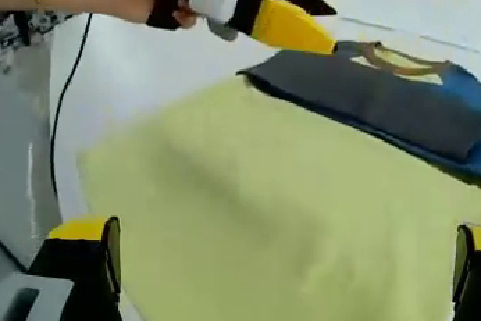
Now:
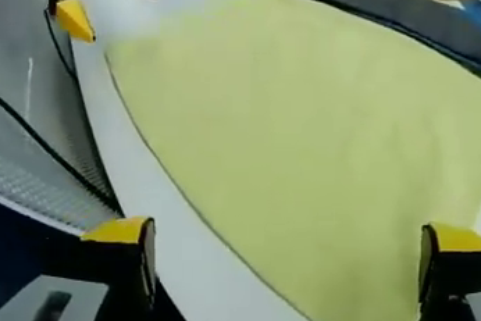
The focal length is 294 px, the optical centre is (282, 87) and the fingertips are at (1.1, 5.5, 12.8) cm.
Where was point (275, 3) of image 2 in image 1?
[239, 106]
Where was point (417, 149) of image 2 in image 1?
[375, 279]
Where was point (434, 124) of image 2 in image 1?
[395, 246]
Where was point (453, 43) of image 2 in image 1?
[424, 138]
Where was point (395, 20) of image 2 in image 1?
[360, 117]
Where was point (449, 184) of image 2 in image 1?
[402, 318]
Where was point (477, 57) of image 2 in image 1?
[451, 153]
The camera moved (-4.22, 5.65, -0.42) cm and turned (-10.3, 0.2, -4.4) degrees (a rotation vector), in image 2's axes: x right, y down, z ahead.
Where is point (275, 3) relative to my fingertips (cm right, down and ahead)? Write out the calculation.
Match in image 1: (239, 106)
Lens distortion: small
Corrected for the turn = (239, 106) rotated by (10.3, -0.2, 4.4) degrees = (238, 50)
Disparity in y = 50 - 3 = 47 px
Pixels from centre = 50 - 87 = -37 px
Depth = (focal length * move down - pixels from centre * move ahead) / disparity = (294 * 5.65 - (-37) * (-0.42)) / 47 = (1661.1 - 15.54) / 47 = 1645.56 / 47 = 35.0 cm
Right of the camera: about -0.8 cm
Down from the camera: about -10.2 cm
Offset = (right, down, depth) - fingertips = (-0.8, -10.2, 35.0) - (1.1, 5.5, 12.8) = (-1.9, -15.7, 22.2) cm
Would the fingertips close on that exact spot? no
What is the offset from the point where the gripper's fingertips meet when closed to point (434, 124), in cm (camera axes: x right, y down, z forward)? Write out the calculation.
Match in image 1: (395, 246)
Lens distortion: too large to triangulate
Depth: about 18.4 cm
Right of the camera: about 10.5 cm
Down from the camera: about 2.6 cm
Offset = (right, down, depth) - fingertips = (10.5, 2.6, 18.4) - (1.1, 5.5, 12.8) = (9.4, -2.9, 5.6) cm
Would the fingertips close on that exact spot? no
